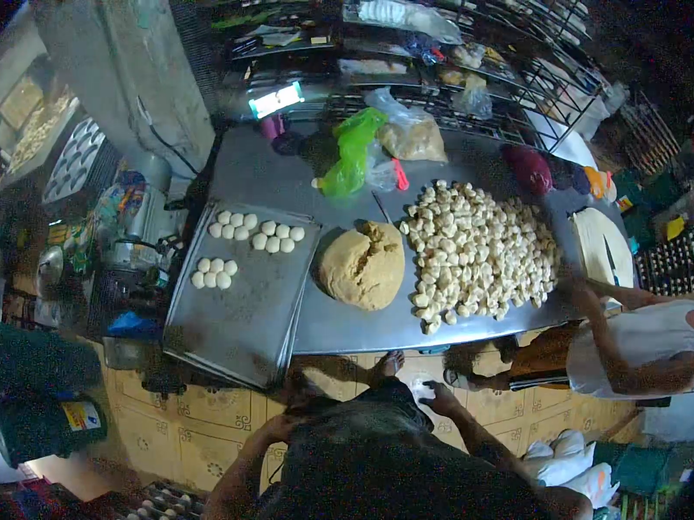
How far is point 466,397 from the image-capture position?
1.25m

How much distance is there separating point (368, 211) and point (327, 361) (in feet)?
2.93

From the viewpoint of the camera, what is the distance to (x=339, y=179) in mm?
747

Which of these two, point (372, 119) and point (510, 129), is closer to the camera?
point (372, 119)

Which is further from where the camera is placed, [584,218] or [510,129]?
[510,129]

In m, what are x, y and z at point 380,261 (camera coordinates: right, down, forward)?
(0.084, 0.003, 0.668)

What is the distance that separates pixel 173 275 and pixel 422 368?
128.5cm

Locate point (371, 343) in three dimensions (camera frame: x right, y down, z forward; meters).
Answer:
(0.065, 0.217, 0.668)

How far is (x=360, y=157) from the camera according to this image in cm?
73.4

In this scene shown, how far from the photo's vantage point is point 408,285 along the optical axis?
0.72 metres

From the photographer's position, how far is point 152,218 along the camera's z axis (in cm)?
62.1

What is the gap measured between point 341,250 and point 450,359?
112.5 centimetres

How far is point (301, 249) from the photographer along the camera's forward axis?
690 millimetres

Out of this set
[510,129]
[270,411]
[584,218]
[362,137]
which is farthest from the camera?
[270,411]

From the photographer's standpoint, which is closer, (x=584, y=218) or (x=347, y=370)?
(x=584, y=218)

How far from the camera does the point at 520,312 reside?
0.69m

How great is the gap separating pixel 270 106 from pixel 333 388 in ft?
4.39

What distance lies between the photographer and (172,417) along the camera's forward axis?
115.1cm

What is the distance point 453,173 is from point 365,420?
0.82m

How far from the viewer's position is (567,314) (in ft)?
2.22

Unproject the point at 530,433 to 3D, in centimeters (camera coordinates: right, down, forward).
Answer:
(121.9, 112.9, 115.7)

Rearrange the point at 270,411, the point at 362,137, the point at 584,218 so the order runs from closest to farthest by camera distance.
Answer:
the point at 362,137
the point at 584,218
the point at 270,411

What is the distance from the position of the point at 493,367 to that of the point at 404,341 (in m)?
1.03
